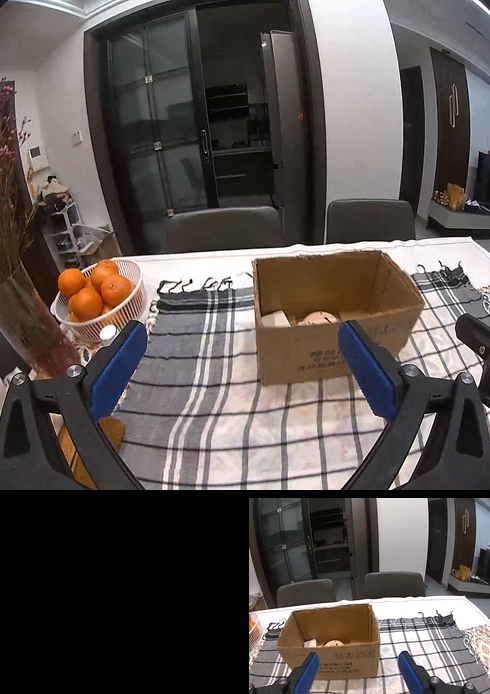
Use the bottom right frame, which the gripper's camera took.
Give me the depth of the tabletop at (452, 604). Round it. Roughly 66 cm.
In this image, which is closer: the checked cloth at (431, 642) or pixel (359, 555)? The checked cloth at (431, 642).
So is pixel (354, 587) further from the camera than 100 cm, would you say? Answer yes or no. Yes.
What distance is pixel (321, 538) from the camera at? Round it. Roughly 319 cm.
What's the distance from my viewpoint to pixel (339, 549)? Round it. Roughly 318 cm.
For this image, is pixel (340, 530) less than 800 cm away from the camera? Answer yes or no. Yes.
